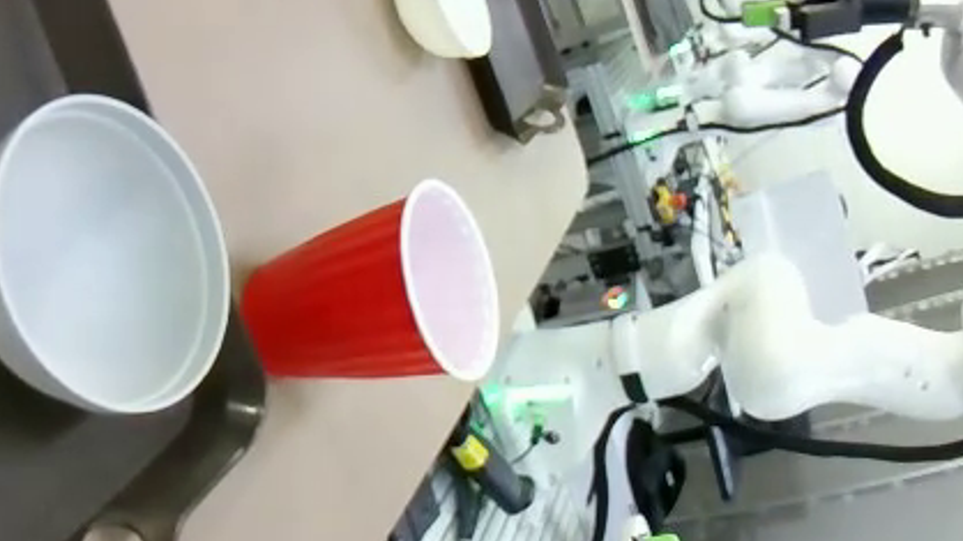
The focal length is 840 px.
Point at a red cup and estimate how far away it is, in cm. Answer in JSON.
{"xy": [390, 293], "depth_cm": 35.7}
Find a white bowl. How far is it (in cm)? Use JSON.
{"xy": [93, 235], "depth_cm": 30.8}
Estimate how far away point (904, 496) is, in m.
3.04
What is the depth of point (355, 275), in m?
0.37
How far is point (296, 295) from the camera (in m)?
0.39
